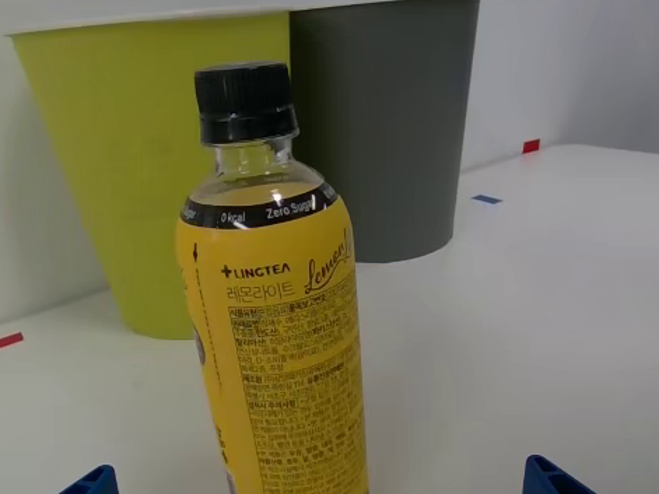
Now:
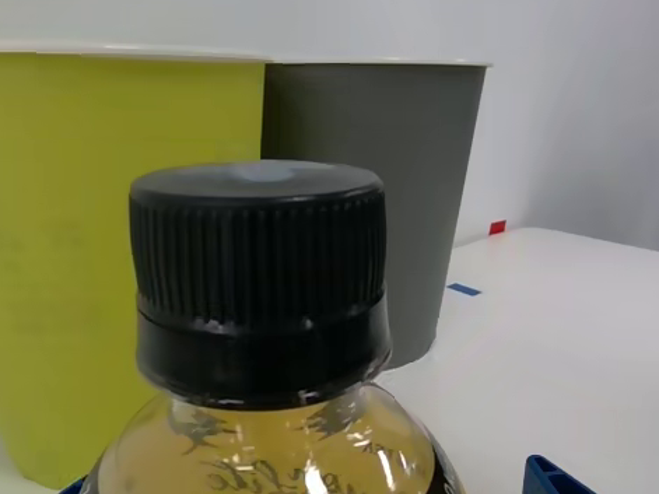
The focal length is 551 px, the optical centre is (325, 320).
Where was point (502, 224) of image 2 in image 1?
[536, 143]
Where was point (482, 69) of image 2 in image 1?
out of view
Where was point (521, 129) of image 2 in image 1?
[551, 48]
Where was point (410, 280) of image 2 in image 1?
[423, 182]
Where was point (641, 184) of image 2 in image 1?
out of view
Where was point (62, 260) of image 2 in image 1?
[155, 163]
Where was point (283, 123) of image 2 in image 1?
[311, 57]
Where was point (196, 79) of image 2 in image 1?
[238, 26]
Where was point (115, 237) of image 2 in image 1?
[189, 144]
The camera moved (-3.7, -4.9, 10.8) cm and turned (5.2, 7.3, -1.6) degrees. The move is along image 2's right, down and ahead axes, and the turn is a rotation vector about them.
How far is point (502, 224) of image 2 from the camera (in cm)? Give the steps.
Same point in image 1: (536, 143)
Lens distortion: small
With the camera's turn undone = (536, 143) rotated by (-5.2, -7.3, 1.6) degrees = (459, 207)
Disparity in x = 459 − 502 = -43 px
Pixels from centre = 459 − 325 = 134 px
Depth = (focal length × move right − pixels from centre × move ahead) ÷ disparity = (551 × (-3.7) − 134 × 10.8) ÷ (-43) = (-2038.7 − 1447.2) ÷ (-43) = -3485.9 ÷ (-43) = 81.1 cm
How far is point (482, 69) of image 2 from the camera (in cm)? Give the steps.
Same point in image 1: out of view, so can't triangulate
Depth ≈ 37.7 cm
